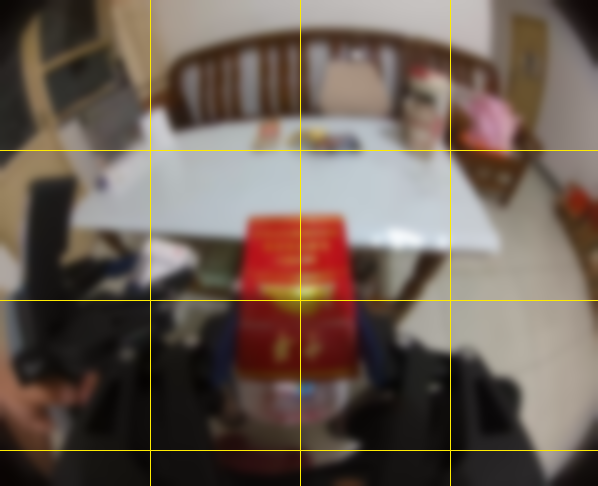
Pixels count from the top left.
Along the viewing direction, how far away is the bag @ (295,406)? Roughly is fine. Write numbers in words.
forty-seven centimetres
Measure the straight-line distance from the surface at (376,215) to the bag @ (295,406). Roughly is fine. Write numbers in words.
fifty centimetres
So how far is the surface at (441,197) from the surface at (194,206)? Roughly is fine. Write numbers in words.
forty-four centimetres
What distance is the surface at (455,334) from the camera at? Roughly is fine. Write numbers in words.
sixty-four centimetres
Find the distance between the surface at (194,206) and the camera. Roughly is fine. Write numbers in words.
thirty-nine centimetres
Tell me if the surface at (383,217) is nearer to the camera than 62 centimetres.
yep
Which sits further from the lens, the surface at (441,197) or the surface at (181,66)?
the surface at (181,66)
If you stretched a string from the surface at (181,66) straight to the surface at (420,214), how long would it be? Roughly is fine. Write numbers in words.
one hundred seventy-seven centimetres
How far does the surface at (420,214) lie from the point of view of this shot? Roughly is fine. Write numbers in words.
thirty-two centimetres
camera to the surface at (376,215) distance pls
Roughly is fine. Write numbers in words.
thirty-three centimetres
